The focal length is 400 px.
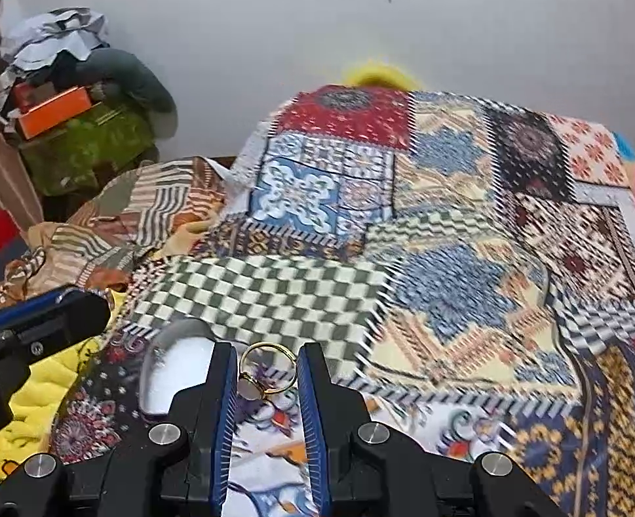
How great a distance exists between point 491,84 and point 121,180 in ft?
4.131

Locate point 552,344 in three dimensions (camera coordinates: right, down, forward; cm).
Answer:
(21.0, 7.4, 30.9)

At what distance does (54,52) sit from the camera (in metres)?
1.138

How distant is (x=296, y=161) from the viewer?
2.031ft

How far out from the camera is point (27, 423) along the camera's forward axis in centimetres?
35.5

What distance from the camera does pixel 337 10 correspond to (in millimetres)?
1201

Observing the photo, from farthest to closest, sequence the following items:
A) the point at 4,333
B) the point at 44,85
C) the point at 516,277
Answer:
the point at 44,85 → the point at 516,277 → the point at 4,333

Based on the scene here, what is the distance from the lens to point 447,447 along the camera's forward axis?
0.241 metres

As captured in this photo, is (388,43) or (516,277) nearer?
(516,277)

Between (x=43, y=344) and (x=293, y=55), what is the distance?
4.763 ft

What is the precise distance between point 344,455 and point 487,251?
36.1 centimetres

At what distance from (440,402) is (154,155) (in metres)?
1.799

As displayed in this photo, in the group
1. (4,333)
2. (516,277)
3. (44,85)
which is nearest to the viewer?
(4,333)

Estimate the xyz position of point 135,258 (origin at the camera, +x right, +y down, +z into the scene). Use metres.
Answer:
(-0.387, 0.001, 0.808)

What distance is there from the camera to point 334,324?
318 mm

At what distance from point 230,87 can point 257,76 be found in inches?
5.04

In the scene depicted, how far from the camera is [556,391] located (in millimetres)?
243

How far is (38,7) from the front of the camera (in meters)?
1.337

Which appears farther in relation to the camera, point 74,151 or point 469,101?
point 74,151

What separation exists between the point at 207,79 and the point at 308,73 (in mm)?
421

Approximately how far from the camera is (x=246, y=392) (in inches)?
11.40

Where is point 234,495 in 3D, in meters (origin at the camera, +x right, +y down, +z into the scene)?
(-0.051, 0.158, 0.233)
